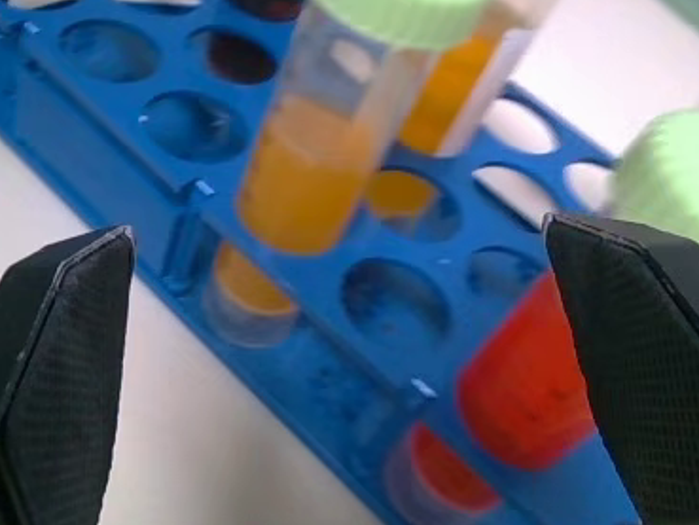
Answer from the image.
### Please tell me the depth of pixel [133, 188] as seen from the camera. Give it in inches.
7.6 inches

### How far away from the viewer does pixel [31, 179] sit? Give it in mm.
220 millimeters

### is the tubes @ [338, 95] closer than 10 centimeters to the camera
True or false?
false

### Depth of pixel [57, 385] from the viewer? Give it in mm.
72 millimeters

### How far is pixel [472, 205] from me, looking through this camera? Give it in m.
0.216 meters

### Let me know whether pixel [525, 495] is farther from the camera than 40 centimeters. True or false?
false

